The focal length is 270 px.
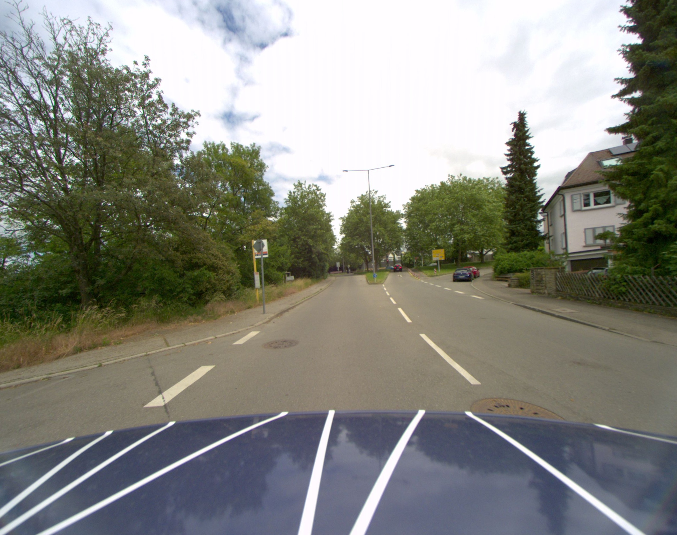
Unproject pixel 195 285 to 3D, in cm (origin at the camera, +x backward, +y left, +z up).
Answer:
(-1120, 611, -79)

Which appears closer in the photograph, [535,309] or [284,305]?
[535,309]

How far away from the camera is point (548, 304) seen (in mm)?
10572

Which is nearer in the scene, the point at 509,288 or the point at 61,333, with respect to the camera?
the point at 61,333

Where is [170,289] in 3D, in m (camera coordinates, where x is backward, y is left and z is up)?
(-10.46, 6.72, -0.88)

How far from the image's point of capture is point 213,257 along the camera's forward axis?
11.8m

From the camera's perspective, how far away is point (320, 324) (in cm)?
898

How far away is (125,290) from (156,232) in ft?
8.24

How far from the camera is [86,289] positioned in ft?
27.4

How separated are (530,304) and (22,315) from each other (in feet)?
57.5

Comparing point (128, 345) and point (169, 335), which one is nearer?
point (128, 345)

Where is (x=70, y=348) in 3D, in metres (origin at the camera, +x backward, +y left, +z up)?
(-6.40, 6.69, -2.00)

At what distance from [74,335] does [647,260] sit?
1669 cm

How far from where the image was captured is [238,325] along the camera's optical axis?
29.8 feet

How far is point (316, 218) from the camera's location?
3070 cm

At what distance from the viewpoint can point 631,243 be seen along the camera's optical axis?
28.6ft

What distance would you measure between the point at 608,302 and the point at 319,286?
23481 mm

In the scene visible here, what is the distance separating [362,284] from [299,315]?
64.1ft

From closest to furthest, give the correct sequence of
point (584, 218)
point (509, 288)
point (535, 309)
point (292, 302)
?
point (535, 309)
point (292, 302)
point (509, 288)
point (584, 218)

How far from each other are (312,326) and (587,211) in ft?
81.1

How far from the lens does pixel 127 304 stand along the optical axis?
8.96m

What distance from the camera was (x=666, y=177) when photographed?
8.40 metres

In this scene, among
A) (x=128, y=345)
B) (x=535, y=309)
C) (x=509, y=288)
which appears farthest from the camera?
(x=509, y=288)
